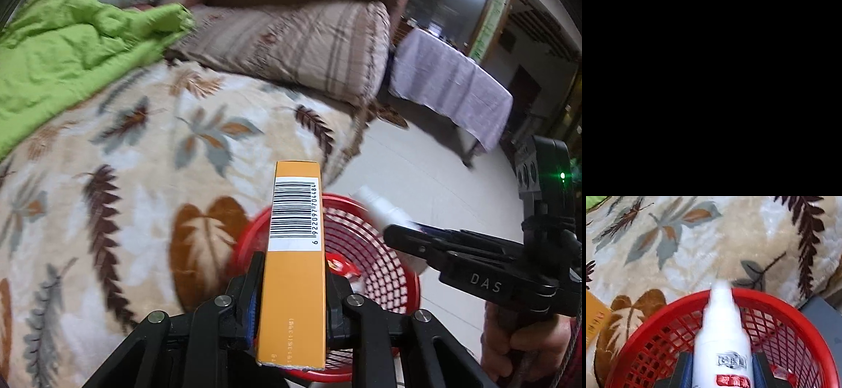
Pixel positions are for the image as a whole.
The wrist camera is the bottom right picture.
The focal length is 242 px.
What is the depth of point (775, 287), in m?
0.300
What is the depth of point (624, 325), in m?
0.274
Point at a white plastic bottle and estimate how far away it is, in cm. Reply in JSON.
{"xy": [723, 371], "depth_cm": 10.0}
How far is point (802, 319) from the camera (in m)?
0.184
